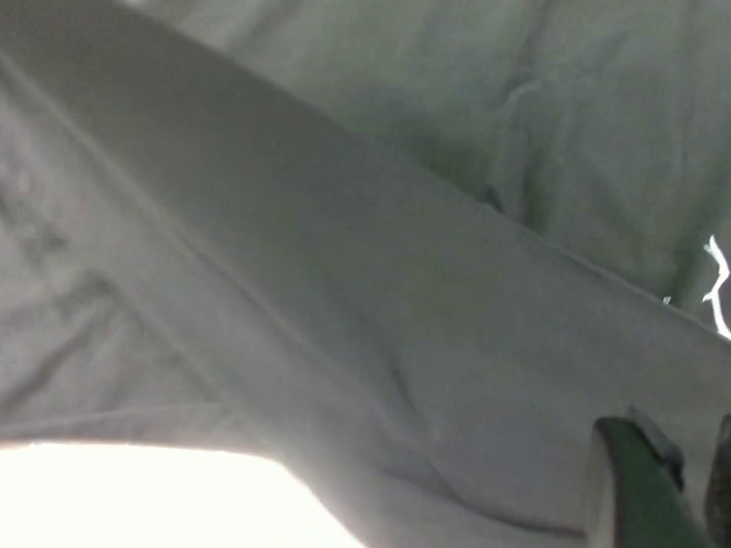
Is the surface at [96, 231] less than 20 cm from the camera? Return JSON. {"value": false}
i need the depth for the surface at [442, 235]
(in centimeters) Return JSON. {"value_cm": 36.1}
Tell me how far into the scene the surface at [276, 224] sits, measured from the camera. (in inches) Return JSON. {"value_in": 14.5}
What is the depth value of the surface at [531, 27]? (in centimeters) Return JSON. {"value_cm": 38.8}
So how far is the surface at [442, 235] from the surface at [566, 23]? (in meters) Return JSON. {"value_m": 0.143}
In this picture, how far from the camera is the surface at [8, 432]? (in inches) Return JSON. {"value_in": 14.6}
